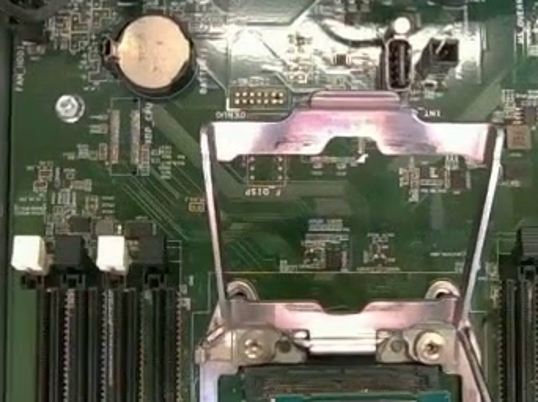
Q1. With the gripper opened to 1.1 centimeters, will the coin battery fit between the fingers? Reply YES or NO.
A1. NO

Q2. What's the spatial distance between the cpu cover located at (350, 132) and the coin battery located at (154, 52), in cm? Round it. Just the number.
A2. 7

